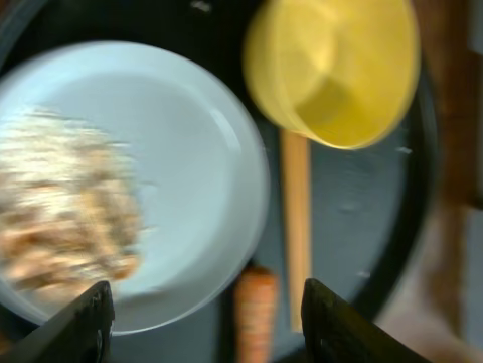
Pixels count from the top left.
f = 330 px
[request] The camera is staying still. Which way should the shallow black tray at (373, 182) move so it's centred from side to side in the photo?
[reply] left
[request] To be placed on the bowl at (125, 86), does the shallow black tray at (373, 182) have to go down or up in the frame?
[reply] up
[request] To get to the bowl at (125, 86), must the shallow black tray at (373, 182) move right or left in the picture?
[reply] left
